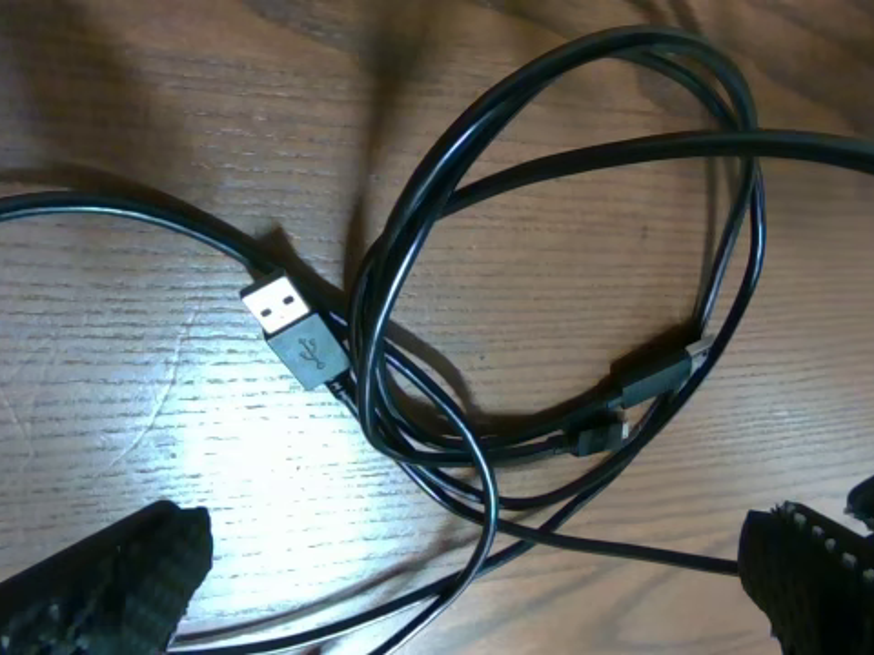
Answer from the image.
**Question:** Gripper-to-black USB plug @ column 299, row 337 alignment offset, please.
**Answer:** 4 cm to the left, 0 cm up.

**Question:** What's the approach-axis offset to the black USB plug @ column 299, row 337 from the fingertips?
**Answer:** Approx. 6 cm.

